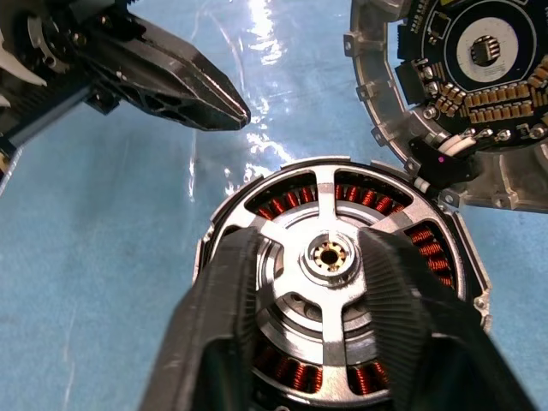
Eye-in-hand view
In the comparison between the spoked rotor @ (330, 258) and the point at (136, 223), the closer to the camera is the spoked rotor @ (330, 258).
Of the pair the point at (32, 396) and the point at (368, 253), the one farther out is the point at (32, 396).
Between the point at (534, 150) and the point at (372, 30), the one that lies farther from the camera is the point at (372, 30).
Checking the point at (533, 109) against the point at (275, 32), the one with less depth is the point at (533, 109).
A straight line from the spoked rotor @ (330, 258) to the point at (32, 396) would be 13 centimetres long.
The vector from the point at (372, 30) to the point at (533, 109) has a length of 5 centimetres.
